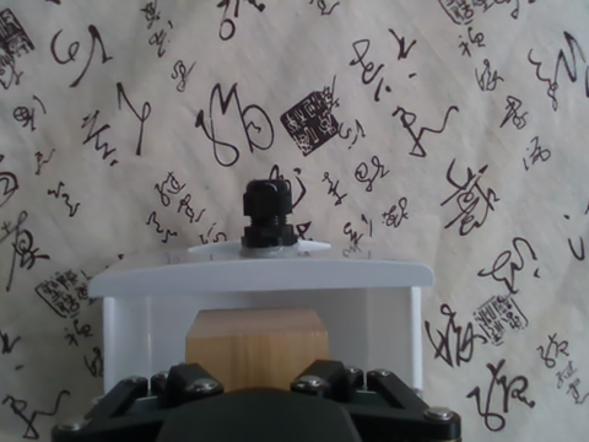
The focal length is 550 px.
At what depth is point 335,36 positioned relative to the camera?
0.340 meters

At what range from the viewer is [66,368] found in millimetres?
342

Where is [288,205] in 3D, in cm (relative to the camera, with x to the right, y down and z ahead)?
(-0.3, -0.8, 27.7)

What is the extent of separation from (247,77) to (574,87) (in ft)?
0.676

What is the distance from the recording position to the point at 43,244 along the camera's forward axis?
1.077ft

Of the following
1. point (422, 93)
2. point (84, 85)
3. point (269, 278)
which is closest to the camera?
point (269, 278)

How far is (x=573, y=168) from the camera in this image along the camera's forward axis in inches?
14.31

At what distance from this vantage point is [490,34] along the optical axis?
34.9 cm

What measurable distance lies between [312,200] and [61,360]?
7.31 inches

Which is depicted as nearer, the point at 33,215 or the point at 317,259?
the point at 317,259

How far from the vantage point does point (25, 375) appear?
33.9 cm

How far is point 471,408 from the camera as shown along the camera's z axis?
0.373 m

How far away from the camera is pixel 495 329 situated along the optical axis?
369mm

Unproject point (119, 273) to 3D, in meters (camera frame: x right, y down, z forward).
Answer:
(-0.080, 0.024, 0.250)

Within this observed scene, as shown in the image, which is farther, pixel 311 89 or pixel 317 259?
pixel 311 89

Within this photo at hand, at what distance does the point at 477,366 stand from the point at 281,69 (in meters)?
0.229

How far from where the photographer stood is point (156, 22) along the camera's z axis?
32.6 cm

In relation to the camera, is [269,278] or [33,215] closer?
[269,278]

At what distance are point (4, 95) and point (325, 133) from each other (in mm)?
194

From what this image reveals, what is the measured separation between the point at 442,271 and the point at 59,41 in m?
0.275

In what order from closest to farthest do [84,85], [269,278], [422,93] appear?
1. [269,278]
2. [84,85]
3. [422,93]

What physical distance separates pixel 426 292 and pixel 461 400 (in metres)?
0.077

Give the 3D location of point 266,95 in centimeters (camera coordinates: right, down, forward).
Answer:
(-1.7, -7.7, 33.9)
